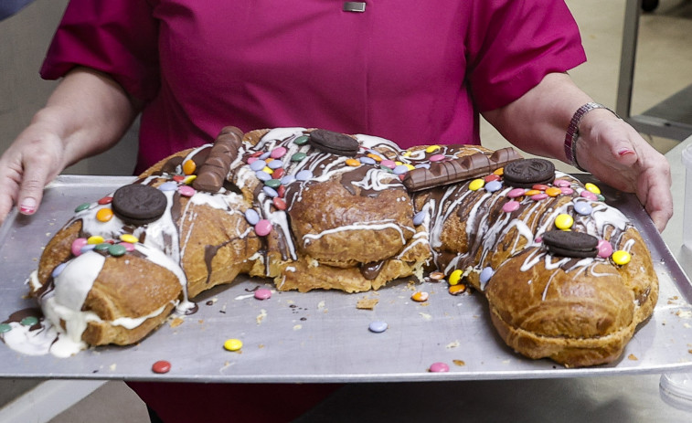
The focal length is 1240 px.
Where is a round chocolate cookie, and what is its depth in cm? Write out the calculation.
Position in the image: (139, 204)
Opposite edges: (111, 203), (165, 205)
Size in pixels = √((165 - 111)² + (205 - 203)²) = 54 px
Real size ≈ 4.4 cm
Distance = focal length × real size / size in pixels = 1240 × 4.4 / 54 = 101.0 cm
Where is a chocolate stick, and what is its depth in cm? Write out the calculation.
Position in the image: (458, 169)
Opposite edges: (403, 183), (518, 153)
Size in pixels = √((518 - 403)² + (183 - 153)²) = 119 px
Real size ≈ 10.2 cm
Distance = focal length × real size / size in pixels = 1240 × 10.2 / 119 = 106.3 cm
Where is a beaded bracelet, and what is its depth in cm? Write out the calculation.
Position in the image: (575, 132)
Opposite edges: (568, 162), (591, 101)
Size in pixels = √((591 - 568)² + (162 - 101)²) = 65 px
Real size ≈ 6.1 cm
Distance = focal length × real size / size in pixels = 1240 × 6.1 / 65 = 116.4 cm
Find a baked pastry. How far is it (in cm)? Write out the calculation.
Position in the image: (356, 237)
Opposite edges: (58, 232), (644, 246)
Size in pixels = √((644 - 58)² + (246 - 232)²) = 586 px
Real size ≈ 48.3 cm
Distance = focal length × real size / size in pixels = 1240 × 48.3 / 586 = 102.2 cm
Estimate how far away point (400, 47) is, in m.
1.152
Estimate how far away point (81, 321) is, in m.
0.959
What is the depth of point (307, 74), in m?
1.149
